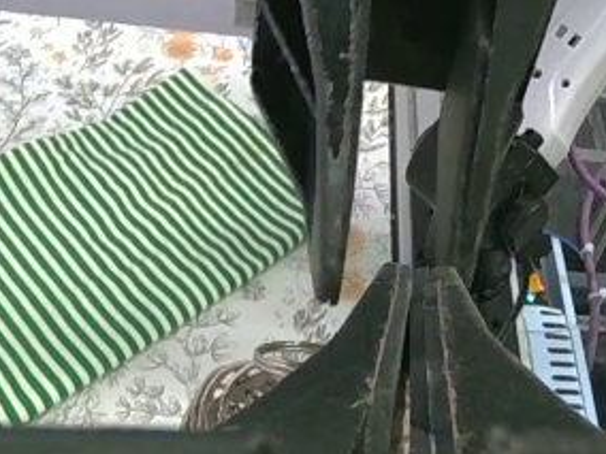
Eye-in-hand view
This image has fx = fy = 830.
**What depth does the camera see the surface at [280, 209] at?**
The camera is 0.63 m from the surface at [280, 209].

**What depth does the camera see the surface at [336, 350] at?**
The camera is 0.10 m from the surface at [336, 350].

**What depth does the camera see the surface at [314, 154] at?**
The camera is 0.19 m from the surface at [314, 154].

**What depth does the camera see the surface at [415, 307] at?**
The camera is 0.12 m from the surface at [415, 307].

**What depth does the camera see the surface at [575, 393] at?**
The camera is 0.55 m from the surface at [575, 393].

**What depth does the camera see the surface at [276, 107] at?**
The camera is 0.21 m from the surface at [276, 107].

